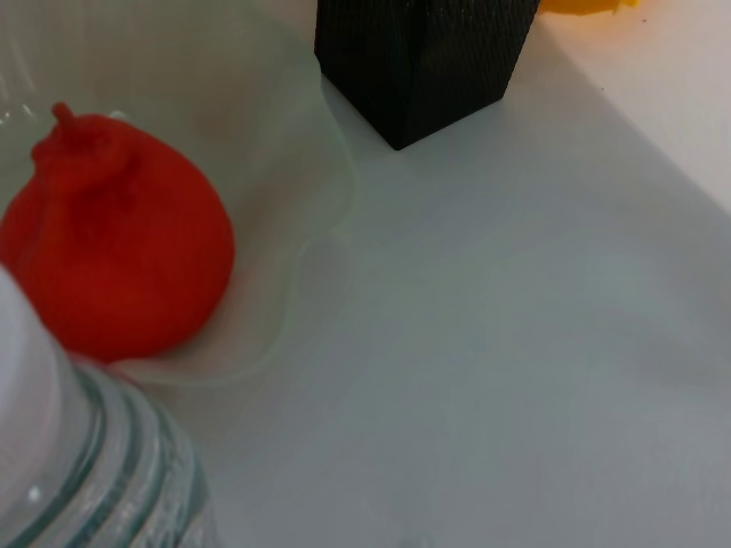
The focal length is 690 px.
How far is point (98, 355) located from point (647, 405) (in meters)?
0.208

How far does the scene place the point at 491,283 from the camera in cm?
29.8

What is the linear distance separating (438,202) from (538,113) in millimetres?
84

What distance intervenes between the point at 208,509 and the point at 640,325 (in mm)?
188

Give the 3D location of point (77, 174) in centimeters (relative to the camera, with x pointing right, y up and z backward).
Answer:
(-9.1, 3.4, -22.9)

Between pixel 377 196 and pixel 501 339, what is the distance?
0.086 m

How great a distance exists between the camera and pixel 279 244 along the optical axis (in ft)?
0.914

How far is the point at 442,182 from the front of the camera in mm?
327

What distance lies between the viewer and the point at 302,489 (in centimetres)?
24.5

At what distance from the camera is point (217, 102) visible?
311 mm

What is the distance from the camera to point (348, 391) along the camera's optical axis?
10.47 inches

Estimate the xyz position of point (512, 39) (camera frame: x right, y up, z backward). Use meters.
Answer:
(0.069, 0.106, -0.314)

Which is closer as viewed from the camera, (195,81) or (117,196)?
(117,196)

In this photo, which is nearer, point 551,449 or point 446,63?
point 551,449

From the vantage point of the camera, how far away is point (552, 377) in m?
0.278

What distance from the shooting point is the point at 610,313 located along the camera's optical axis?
29.7 cm

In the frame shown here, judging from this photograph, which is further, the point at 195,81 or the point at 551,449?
the point at 195,81

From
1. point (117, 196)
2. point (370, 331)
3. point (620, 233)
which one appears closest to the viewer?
point (117, 196)

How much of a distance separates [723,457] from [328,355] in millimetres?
156

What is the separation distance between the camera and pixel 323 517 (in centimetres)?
24.1

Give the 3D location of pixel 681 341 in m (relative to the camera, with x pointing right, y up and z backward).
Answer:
(0.135, -0.027, -0.293)

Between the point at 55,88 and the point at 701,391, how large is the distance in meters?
0.308

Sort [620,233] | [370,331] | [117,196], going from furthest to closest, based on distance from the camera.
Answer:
[620,233] > [370,331] > [117,196]
